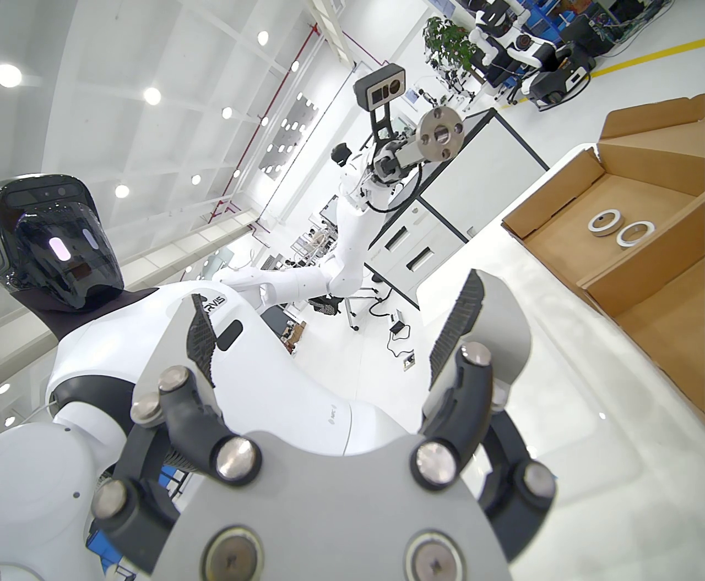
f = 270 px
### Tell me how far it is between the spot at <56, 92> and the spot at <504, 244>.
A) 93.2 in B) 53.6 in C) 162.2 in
C)

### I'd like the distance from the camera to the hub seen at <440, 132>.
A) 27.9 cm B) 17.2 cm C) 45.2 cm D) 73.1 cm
A)

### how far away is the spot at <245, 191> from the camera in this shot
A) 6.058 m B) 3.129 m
A)

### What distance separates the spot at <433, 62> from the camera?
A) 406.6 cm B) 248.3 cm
A)

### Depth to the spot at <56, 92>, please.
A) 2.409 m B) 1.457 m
A)

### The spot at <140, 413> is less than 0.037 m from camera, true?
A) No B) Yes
A)

